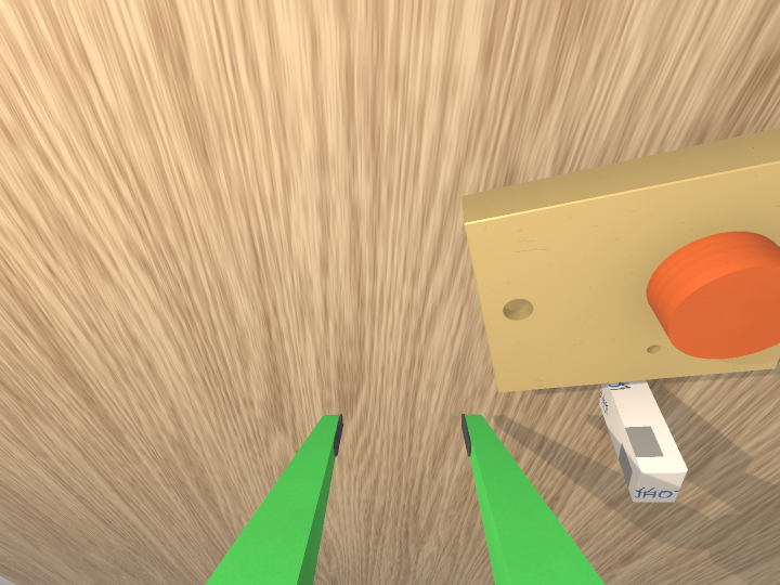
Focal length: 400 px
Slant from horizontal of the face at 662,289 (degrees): 90
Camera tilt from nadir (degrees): 41
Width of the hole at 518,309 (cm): 1.2
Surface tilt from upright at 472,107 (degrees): 90
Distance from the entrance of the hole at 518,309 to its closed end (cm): 0.6
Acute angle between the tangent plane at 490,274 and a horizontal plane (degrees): 0
